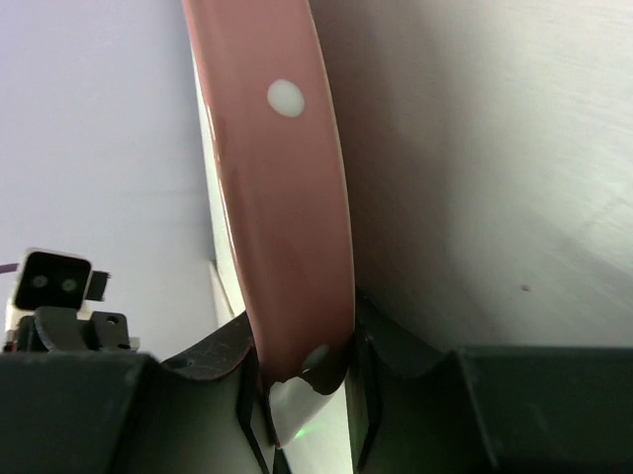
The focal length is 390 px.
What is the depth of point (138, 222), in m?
0.522
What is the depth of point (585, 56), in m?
0.060
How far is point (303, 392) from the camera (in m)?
0.096
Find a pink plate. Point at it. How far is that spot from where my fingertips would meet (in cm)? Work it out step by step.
Where the fingertips would meet: pixel (313, 290), depth ≈ 14.9 cm
Pink plate: pixel (264, 88), depth ≈ 7.4 cm
Forward = object depth - fingertip depth = 7.4 - 14.9 = -7.5 cm
Right of the fingertips ≈ -0.9 cm
Down from the fingertips ≈ -4.9 cm
Distance = √(forward² + right² + down²) = √((-7.5)² + (-0.9)² + (-4.9)²) = 9.0 cm
